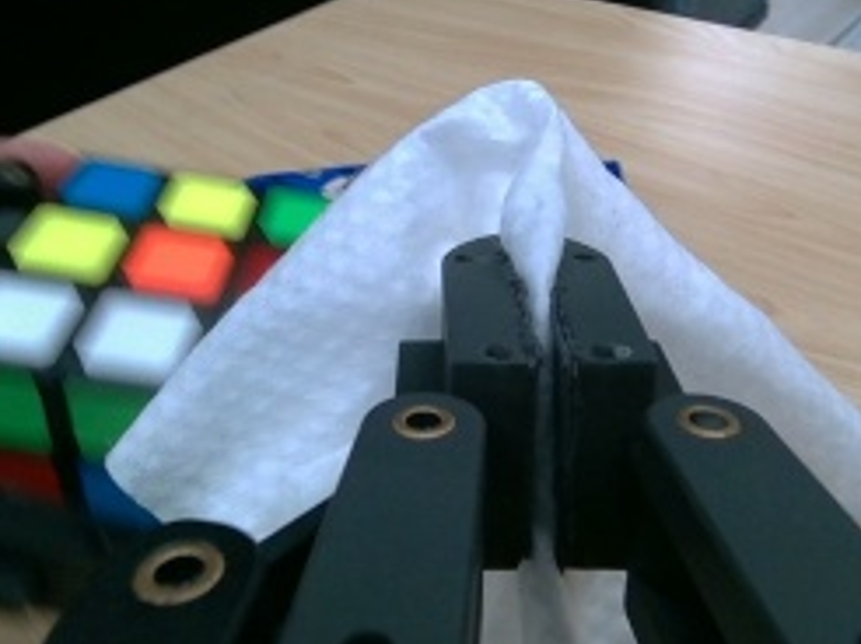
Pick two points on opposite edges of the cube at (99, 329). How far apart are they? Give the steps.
Physical span ≈ 6.3 cm
Opposite edges: (13, 487), (184, 174)
Span in pixels = √((184 − 13)² + (487 − 174)²) = 357 px
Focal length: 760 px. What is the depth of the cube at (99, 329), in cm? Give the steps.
Depth = focal length × physical span / span in pixels = 760 × 6.3 / 357 = 13.4 cm
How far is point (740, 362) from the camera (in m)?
0.107
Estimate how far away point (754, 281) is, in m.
0.299
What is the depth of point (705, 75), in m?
0.445
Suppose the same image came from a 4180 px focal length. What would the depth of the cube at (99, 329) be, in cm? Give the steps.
Depth = focal length × physical span / span in pixels = 4180 × 6.3 / 357 = 73.8 cm
